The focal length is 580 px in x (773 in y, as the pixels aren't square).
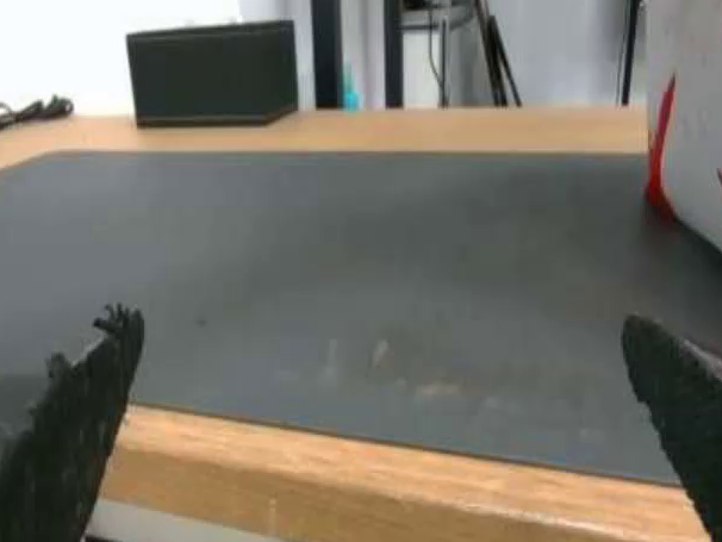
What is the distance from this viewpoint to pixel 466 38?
2.498 meters

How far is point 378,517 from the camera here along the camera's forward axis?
0.664ft

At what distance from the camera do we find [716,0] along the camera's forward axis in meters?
0.239

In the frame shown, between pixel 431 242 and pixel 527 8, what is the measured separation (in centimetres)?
283.9

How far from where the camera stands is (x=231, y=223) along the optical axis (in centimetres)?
43.1

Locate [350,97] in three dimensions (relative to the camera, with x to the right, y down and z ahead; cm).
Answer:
(-2.1, -24.8, 112.8)

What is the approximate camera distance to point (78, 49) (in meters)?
0.957

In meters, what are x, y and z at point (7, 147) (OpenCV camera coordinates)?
(-0.474, -0.125, 0.765)

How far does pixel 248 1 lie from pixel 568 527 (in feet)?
2.785

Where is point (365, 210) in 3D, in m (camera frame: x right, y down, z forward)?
(0.002, -0.034, 0.440)

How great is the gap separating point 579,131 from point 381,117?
0.260 meters

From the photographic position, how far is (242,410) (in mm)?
235

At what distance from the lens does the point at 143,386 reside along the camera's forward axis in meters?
0.254

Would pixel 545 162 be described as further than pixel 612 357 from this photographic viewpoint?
Yes

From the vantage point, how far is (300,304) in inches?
12.32

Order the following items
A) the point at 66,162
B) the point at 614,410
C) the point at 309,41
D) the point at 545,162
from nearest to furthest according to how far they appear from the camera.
the point at 614,410, the point at 545,162, the point at 66,162, the point at 309,41

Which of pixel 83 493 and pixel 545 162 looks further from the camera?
pixel 545 162

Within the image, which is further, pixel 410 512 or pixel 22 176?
pixel 22 176

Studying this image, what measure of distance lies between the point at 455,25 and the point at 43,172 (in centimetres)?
180.0

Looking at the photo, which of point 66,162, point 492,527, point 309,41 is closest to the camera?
point 492,527

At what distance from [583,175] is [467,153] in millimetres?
122

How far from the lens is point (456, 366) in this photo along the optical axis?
254mm

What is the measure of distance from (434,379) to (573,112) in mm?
563
